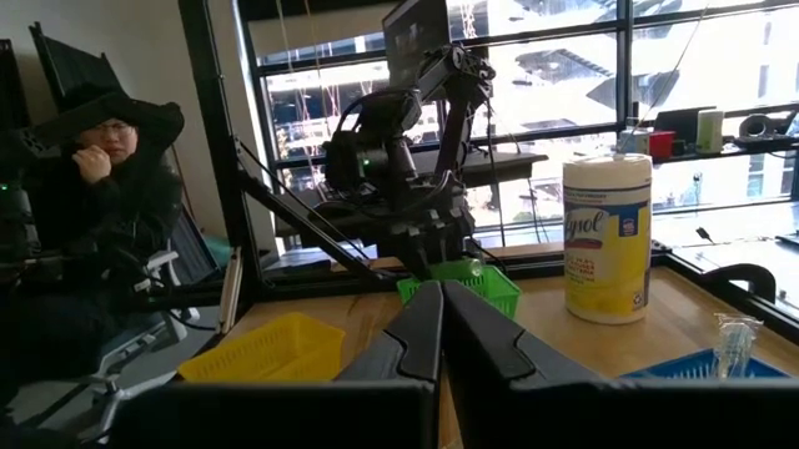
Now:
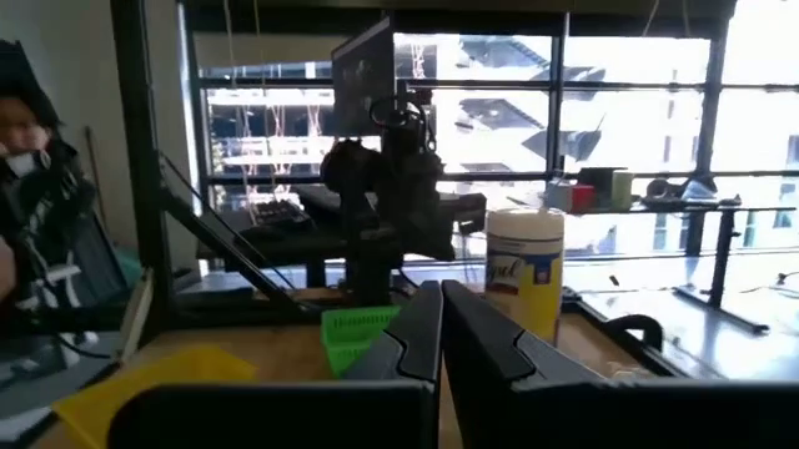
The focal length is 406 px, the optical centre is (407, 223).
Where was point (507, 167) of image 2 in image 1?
[572, 122]
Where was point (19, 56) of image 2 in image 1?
[104, 67]
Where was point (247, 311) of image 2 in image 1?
[328, 282]
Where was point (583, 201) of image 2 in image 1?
[663, 149]
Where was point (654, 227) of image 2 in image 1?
[748, 172]
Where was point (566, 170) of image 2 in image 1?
[640, 117]
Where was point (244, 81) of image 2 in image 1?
[299, 64]
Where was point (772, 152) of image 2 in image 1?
out of view
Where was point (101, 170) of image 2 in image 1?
[183, 165]
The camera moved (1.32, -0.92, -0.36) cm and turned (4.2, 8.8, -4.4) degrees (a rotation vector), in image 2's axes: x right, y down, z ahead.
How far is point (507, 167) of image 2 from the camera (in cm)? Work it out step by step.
In image 1: (572, 122)
Lens distortion: small
Without the rotation = (572, 122) rotated by (-4.2, -8.8, 4.4) degrees = (507, 167)
Parallax in x = 507 - 507 = 0 px, too small to triangulate
Depth ≈ 357.7 cm
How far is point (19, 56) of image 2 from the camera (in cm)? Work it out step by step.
In image 1: (104, 67)
Lens distortion: small
Without the rotation = (104, 67) rotated by (-4.2, -8.8, 4.4) degrees = (19, 54)
Parallax in y = 54 - 56 = -2 px, too small to triangulate
Depth ≈ 231.6 cm
